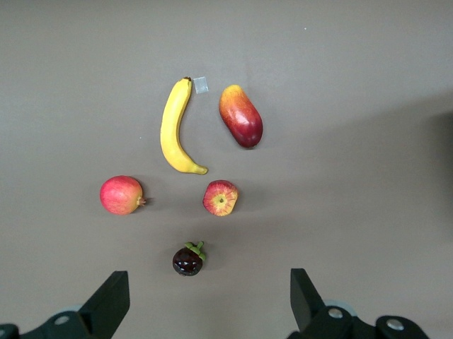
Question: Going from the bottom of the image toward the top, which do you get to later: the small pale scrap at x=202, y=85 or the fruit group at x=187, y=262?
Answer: The small pale scrap.

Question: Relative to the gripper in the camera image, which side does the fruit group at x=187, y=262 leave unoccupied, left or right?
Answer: Right.

